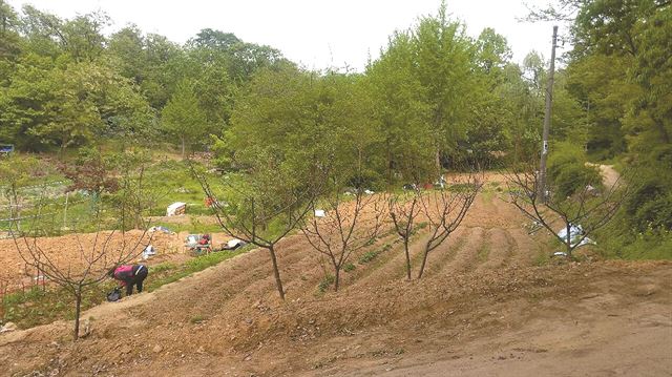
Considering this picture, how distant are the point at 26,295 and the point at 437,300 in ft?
27.7

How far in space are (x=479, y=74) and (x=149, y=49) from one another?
36254 millimetres

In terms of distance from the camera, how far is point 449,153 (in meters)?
27.8

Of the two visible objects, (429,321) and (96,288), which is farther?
(96,288)

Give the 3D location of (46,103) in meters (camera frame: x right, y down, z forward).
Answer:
(-20.63, -6.07, 34.34)

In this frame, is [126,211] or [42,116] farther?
[42,116]

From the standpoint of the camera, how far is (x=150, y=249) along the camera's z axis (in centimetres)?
1369

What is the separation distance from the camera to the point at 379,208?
18109 mm

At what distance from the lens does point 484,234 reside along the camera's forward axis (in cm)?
1450

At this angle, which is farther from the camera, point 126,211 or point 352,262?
point 126,211

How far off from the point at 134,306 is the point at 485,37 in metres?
43.9

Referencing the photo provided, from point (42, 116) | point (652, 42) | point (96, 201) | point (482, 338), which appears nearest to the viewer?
point (482, 338)

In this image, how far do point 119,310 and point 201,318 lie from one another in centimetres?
172

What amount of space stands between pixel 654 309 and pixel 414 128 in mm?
19777

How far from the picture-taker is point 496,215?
58.7 feet

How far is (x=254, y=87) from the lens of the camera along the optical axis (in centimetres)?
2759

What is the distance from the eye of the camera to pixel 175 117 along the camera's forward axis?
129 ft

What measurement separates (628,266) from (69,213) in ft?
68.9

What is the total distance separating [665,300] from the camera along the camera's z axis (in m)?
6.04

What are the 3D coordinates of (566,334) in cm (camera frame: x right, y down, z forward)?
(260, 164, 542)

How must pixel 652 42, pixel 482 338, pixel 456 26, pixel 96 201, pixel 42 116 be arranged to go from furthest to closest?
1. pixel 42 116
2. pixel 456 26
3. pixel 96 201
4. pixel 652 42
5. pixel 482 338

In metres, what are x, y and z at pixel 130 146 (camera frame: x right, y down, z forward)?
(-16.23, -3.32, 38.06)

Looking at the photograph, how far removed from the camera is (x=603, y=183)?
17.6 metres
